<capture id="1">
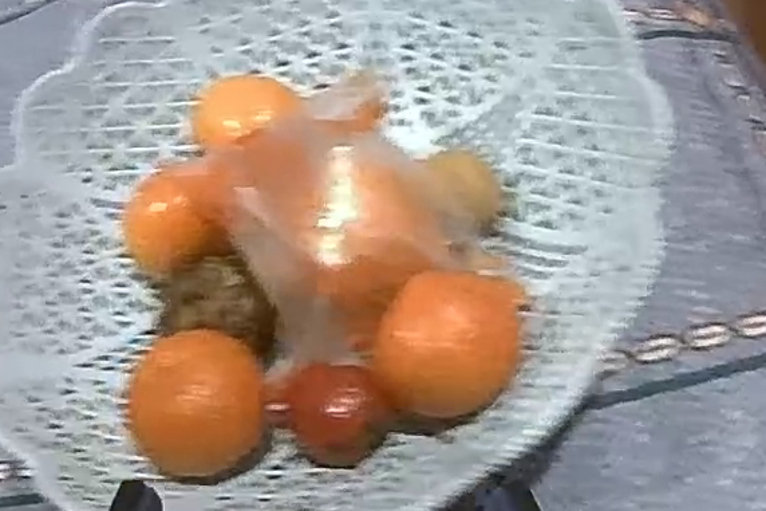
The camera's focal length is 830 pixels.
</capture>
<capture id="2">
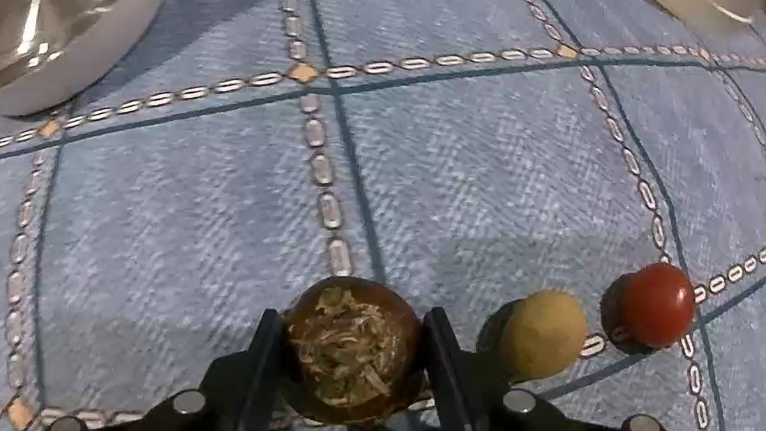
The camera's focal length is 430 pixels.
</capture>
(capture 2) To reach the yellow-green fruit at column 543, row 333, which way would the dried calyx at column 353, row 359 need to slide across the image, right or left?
right

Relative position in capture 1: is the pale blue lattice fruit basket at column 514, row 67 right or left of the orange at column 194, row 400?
right

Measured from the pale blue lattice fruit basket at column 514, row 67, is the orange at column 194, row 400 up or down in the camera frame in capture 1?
down

